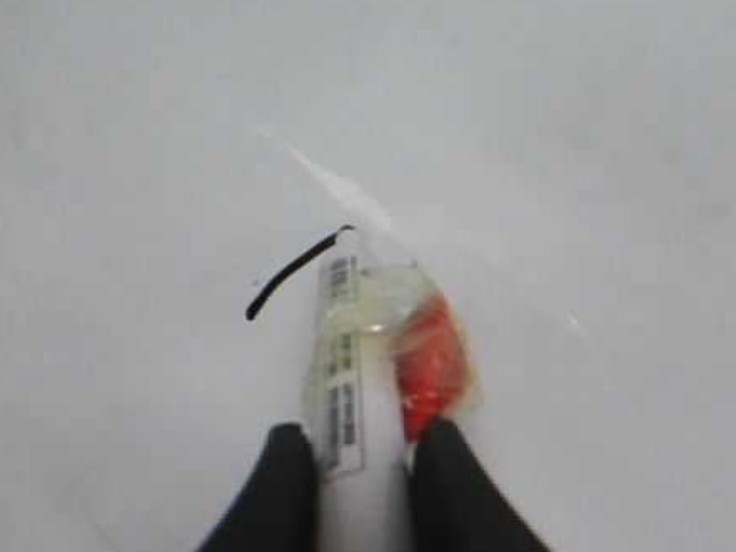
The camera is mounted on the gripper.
[request] Which sits further from the lens, the spot at <176, 349> or the spot at <369, 276>? Use a full sentence.
[reply] Comparing how far the spot at <369, 276> and the spot at <176, 349> are from the camera, the farther is the spot at <176, 349>.
[request] Checking: how far is the spot at <167, 89> from my camera right now? Roughly is fine. Use a full sentence.
[reply] The camera is separated from the spot at <167, 89> by 24 cm.
[request] Let me know the depth of the spot at <115, 372>. Roughly is fine. Use a full sentence.
[reply] The camera is separated from the spot at <115, 372> by 24 cm.
[request] Please tell me the depth of the spot at <357, 316> as seen from the camera. Roughly is fine. Use a full sentence.
[reply] The camera sees the spot at <357, 316> at a depth of 13 cm.
[request] How far is the spot at <202, 322> from me, looking through this camera? Roughly is fine. Use a full sentence.
[reply] Looking through the camera, the spot at <202, 322> is about 23 cm away.
[request] For this image, determine the depth of the spot at <29, 262>. Roughly is fine. Use a full sentence.
[reply] Looking through the camera, the spot at <29, 262> is about 26 cm away.
[request] What is the direct line distance between the spot at <357, 316> and the spot at <167, 89>? Roughly is fine. Reply in plain English.
[reply] Straight-line distance, the spot at <357, 316> to the spot at <167, 89>: 14 cm.
